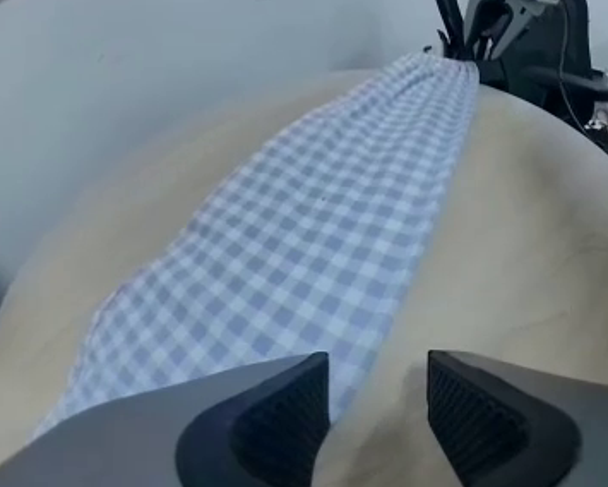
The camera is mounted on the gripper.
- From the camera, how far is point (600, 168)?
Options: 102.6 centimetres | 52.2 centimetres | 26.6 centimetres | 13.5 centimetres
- 13.5 centimetres
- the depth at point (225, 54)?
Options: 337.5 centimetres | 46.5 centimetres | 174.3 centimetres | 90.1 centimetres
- 90.1 centimetres
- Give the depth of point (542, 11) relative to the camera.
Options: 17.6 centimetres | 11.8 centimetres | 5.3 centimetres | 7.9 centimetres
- 17.6 centimetres
